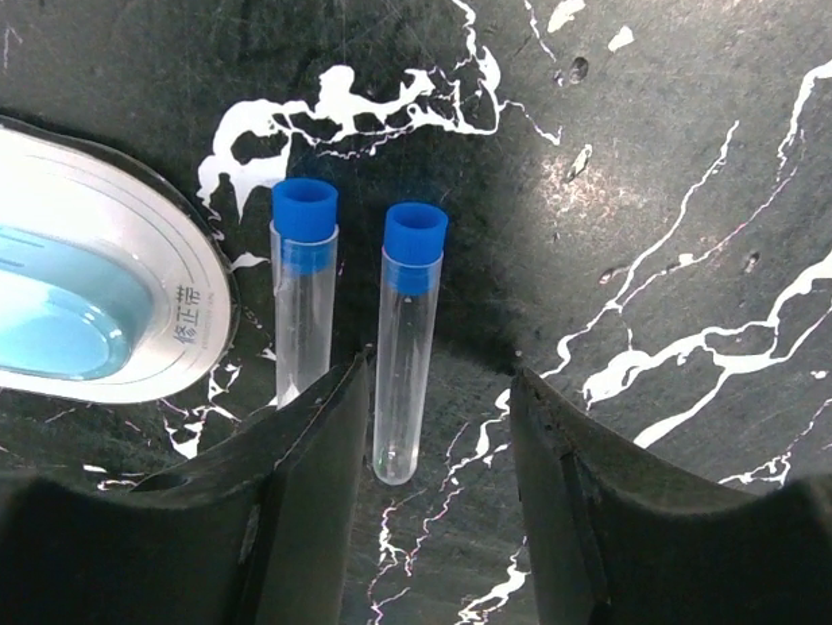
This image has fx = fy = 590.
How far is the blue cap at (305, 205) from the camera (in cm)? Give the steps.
Physical size ≈ 1.3 cm
Endpoints: (305, 178), (305, 242)
Apparent size = 242 − 178 = 64 px
Depth = focal length × physical size / apparent size = 590 × 1.3 / 64 = 12.0 cm
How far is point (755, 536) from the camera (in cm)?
4.2
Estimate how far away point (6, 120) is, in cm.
10.9
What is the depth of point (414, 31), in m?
0.10
